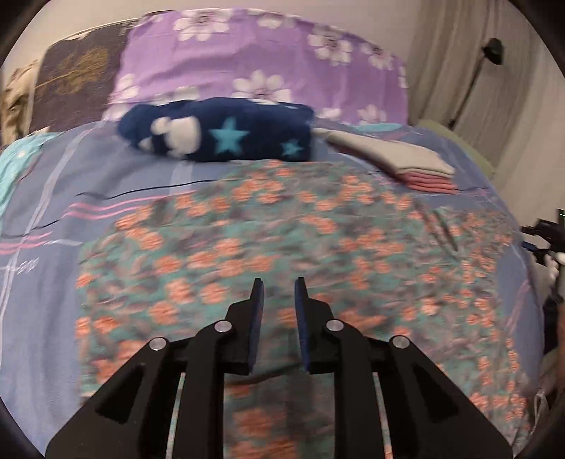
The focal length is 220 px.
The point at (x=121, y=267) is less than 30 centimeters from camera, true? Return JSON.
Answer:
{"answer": true}
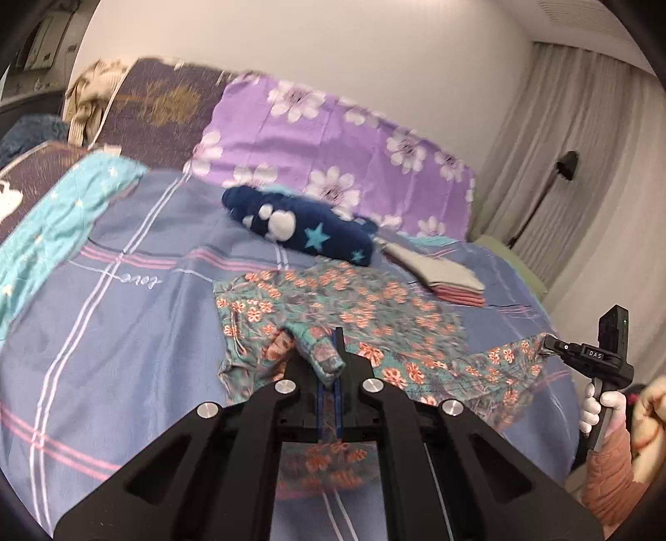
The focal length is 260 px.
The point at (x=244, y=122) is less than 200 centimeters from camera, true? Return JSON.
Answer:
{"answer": true}
